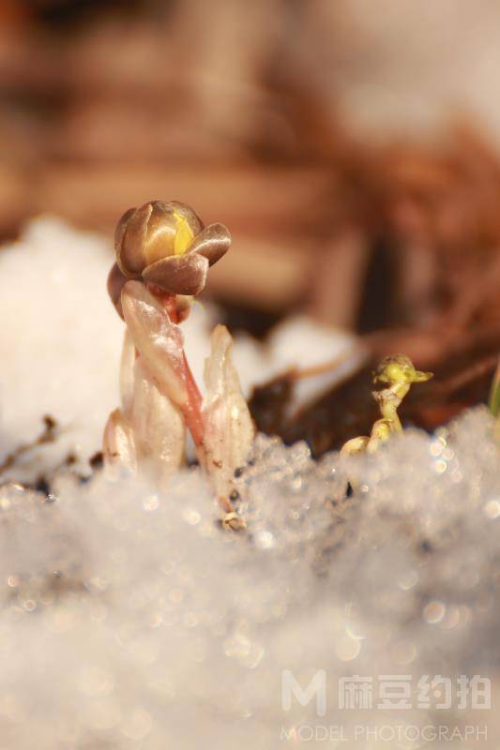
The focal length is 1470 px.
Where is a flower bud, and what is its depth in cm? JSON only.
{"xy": [154, 234], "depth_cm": 18.3}
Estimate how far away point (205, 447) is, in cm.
19.0
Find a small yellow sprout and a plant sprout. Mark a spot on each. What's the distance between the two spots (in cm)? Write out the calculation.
Small yellow sprout: pixel (387, 401), depth ≈ 19.0 cm
Plant sprout: pixel (162, 361), depth ≈ 18.8 cm
Difference in the image plane ≈ 2.9 cm
Depth difference = 19.0 − 18.8 = 0.2 cm
Distance = √(difference in the image plane² + depth difference²) = √(2.9² + 0.2²) = 2.9 cm
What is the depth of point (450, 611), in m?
0.188
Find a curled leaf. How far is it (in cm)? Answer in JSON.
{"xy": [225, 415], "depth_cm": 19.0}
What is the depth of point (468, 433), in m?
0.203
